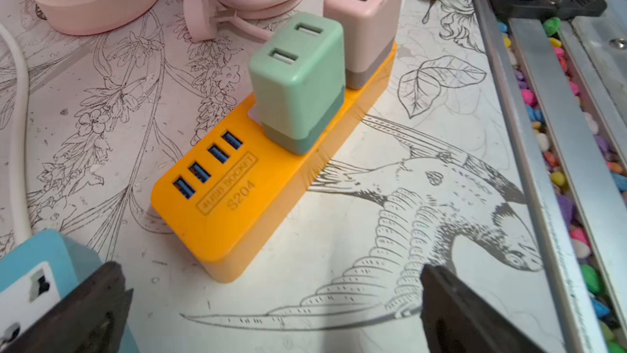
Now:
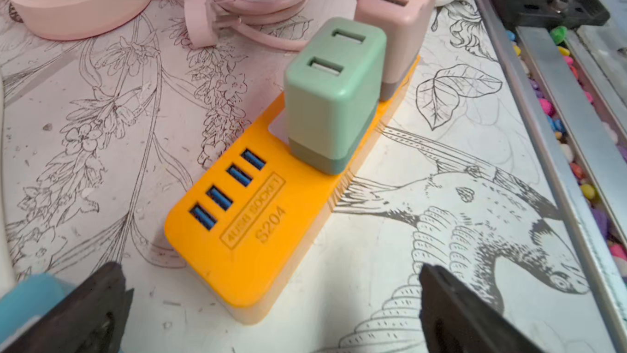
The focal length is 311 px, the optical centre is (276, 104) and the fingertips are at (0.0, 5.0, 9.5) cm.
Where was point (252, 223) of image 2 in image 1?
[225, 193]
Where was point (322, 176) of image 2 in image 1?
[291, 155]
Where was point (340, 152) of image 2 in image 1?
[301, 133]
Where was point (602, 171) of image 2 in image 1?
[575, 160]
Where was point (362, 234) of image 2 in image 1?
[332, 210]
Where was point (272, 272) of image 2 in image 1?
[238, 235]
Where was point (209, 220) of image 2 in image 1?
[189, 190]
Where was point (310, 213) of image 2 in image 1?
[277, 187]
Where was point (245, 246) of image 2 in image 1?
[217, 212]
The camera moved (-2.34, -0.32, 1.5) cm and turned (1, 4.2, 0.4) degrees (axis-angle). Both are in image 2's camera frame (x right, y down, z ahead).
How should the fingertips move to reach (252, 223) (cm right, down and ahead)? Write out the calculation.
In image 1: (225, 193)
Lens distortion: small
Corrected for the turn = (225, 193) rotated by (-1, -4.2, -0.4) degrees = (202, 201)
Disparity in x = 202 - 252 = -50 px
Pixels from centre = 202 - 276 = -74 px
Depth = (focal length * move right - pixels from centre * move ahead) / disparity = (311 * (-2.34) - (-74) * 1.5) / (-50) = (-727.74 - (-111)) / (-50) = -616.74 / (-50) = 12.3 cm
Right of the camera ~ -0.9 cm
Down from the camera ~ 4.4 cm
From the fingertips = (right, down, depth) - fingertips = (-0.9, 4.4, 12.3) - (0.0, 5.0, 9.5) = (-0.9, -0.6, 2.8) cm
Between the fingers? no
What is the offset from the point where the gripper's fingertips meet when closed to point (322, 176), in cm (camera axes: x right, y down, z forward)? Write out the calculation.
In image 1: (291, 155)
Lens distortion: small
Corrected for the turn = (291, 155) rotated by (-1, -4.2, -0.4) degrees = (269, 161)
Disparity in x = 269 - 322 = -53 px
Pixels from centre = 269 - 276 = -7 px
Depth = (focal length * move right - pixels from centre * move ahead) / disparity = (311 * (-2.34) - (-7) * 1.5) / (-53) = (-727.74 - (-10.5)) / (-53) = -717.24 / (-53) = 13.5 cm
Right of the camera ~ 2.0 cm
Down from the camera ~ 2.9 cm
From the fingertips = (right, down, depth) - fingertips = (2.0, 2.9, 13.5) - (0.0, 5.0, 9.5) = (2.0, -2.1, 4.0) cm
Between the fingers? no
